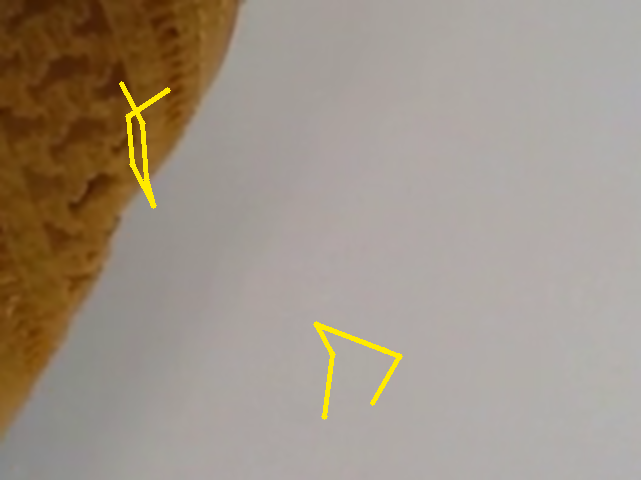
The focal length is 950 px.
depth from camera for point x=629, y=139 It's about 326 millimeters away.
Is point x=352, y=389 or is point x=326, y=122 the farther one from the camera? Point x=326, y=122 is the farther one.
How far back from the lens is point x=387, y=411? It's roughly 280 millimeters from the lens.
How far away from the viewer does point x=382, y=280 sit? The camera is 308 millimeters from point x=382, y=280.
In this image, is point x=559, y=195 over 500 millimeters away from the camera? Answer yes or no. no
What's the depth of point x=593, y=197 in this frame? Around 313 millimeters.
